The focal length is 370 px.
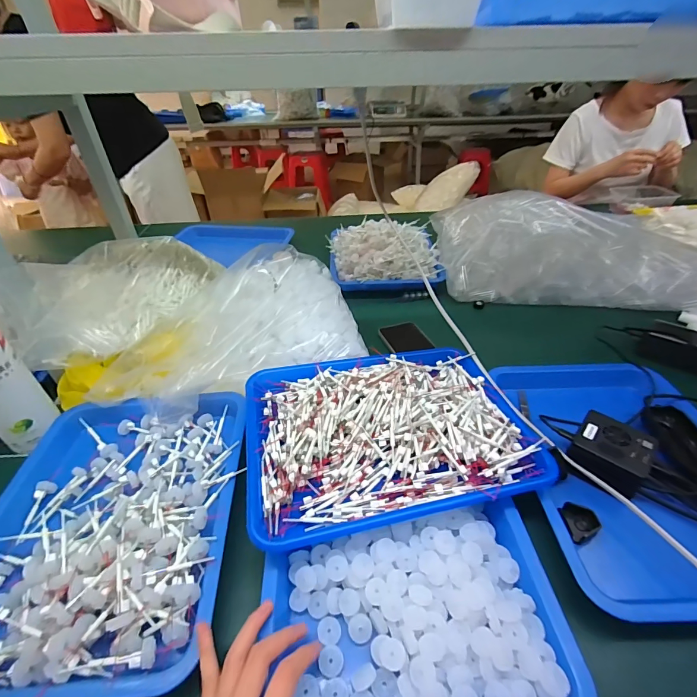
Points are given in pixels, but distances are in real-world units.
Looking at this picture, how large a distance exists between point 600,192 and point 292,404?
1399mm

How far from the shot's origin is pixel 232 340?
554 mm

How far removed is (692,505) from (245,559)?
507mm

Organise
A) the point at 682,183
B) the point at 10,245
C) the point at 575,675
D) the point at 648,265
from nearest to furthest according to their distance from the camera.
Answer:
1. the point at 575,675
2. the point at 648,265
3. the point at 10,245
4. the point at 682,183

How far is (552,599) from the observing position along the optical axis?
326 millimetres

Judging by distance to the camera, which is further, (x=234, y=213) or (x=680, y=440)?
(x=234, y=213)

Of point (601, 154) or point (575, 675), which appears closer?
point (575, 675)

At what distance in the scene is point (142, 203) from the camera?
4.864ft

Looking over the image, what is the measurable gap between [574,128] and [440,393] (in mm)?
1282

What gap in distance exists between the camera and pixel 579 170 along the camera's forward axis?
130.7 cm

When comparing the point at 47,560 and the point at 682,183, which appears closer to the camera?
the point at 47,560

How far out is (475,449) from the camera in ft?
1.382

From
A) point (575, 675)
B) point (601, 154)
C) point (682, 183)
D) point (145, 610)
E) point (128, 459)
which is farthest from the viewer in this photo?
point (682, 183)

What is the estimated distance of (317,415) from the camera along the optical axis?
44.5 cm

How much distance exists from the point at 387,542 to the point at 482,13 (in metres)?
0.566

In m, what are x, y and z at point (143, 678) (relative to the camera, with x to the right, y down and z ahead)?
(-0.164, 0.265, 0.294)

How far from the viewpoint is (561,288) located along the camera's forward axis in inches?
29.79

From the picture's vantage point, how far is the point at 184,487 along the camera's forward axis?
1.423ft

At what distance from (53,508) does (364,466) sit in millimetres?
367

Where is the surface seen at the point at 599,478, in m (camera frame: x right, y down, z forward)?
(0.290, 0.150, 0.422)

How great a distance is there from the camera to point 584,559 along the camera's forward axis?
410mm

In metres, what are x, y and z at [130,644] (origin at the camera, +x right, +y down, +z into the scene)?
(-0.184, 0.250, 0.309)

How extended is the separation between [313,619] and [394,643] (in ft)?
0.260
